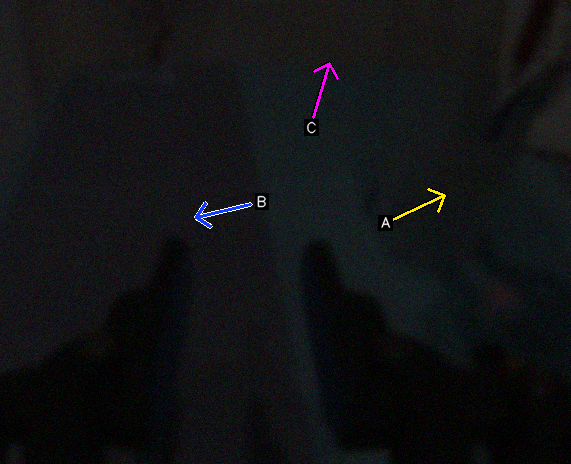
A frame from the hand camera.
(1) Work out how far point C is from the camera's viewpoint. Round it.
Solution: Approx. 27 in.
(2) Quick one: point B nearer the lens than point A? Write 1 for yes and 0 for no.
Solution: 0
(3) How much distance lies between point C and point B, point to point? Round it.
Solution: Approx. 19 in.
